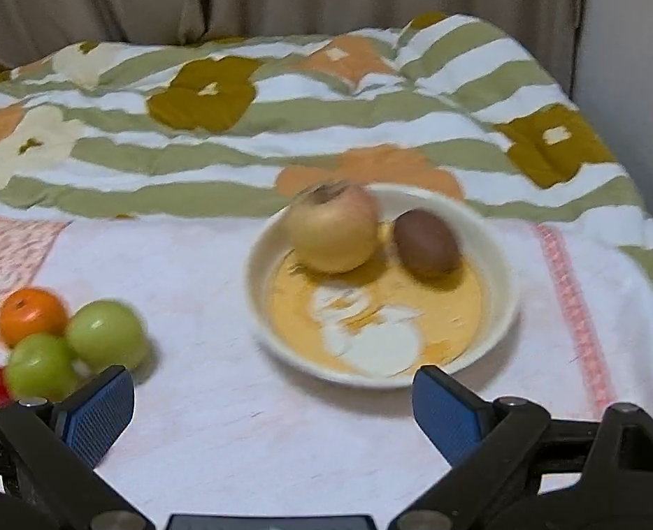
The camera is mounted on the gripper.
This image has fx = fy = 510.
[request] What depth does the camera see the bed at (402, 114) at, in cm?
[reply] Roughly 89.9 centimeters.
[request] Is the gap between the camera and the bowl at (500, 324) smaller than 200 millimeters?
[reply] No
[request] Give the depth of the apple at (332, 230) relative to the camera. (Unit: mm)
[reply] 371 millimeters.
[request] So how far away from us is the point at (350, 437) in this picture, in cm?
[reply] Around 31.1 centimeters.
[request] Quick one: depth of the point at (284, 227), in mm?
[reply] Looks like 417 millimeters.
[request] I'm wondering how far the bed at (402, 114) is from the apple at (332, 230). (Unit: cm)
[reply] roughly 59.6 centimeters
